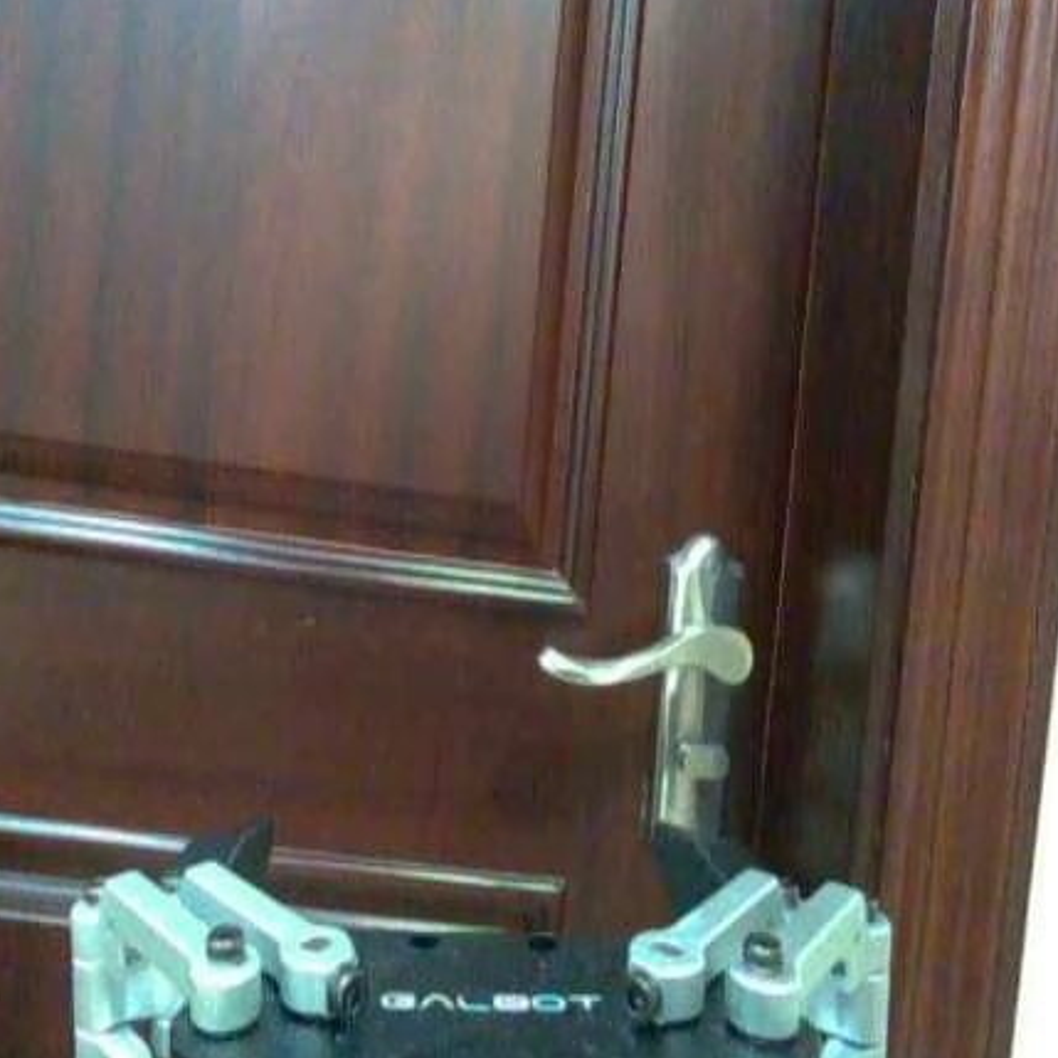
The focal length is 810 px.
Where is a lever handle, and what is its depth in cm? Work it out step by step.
Position in the image: (718, 652)
Endpoints: (538, 659), (750, 655)
Apparent span = sqrt((750 - 538)^2 + (659 - 655)^2) = 212 px
Physical span ≈ 11.9 cm
Distance from the camera = focal length * physical span / apparent span = 810 * 11.9 / 212 = 45.5 cm
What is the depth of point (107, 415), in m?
0.46
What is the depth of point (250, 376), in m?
0.47
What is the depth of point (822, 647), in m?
0.43
